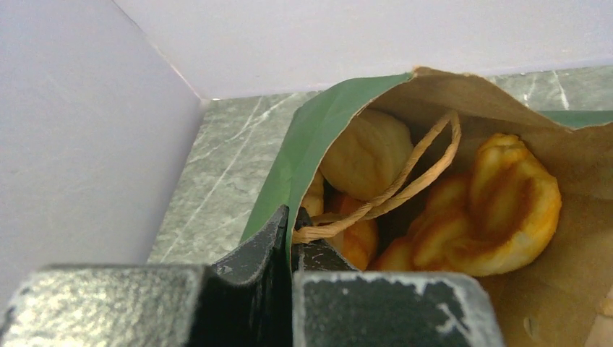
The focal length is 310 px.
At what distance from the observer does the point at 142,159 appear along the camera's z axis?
50.1cm

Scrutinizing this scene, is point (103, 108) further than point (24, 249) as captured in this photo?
Yes

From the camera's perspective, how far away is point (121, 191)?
46.9cm

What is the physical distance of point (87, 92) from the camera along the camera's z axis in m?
0.42

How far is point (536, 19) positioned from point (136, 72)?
54.2 cm

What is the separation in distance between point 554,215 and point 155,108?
0.55 metres

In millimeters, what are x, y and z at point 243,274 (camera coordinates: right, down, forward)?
(-15, 23, 73)

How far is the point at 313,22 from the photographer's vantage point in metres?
0.40

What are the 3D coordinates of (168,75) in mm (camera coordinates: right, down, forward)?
(-243, -177, 550)

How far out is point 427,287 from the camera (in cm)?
3.3

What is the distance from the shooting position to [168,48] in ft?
1.68

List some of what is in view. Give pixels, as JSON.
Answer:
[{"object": "pale bun", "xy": [366, 152]}, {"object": "tan loop handle", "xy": [405, 177]}]

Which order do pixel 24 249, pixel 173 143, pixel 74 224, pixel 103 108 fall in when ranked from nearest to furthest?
pixel 24 249, pixel 74 224, pixel 103 108, pixel 173 143

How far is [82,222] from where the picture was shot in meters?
0.42

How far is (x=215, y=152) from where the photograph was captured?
0.53 m

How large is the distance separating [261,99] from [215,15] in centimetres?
15.8

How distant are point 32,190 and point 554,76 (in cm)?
64.5

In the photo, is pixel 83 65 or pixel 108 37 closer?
pixel 83 65
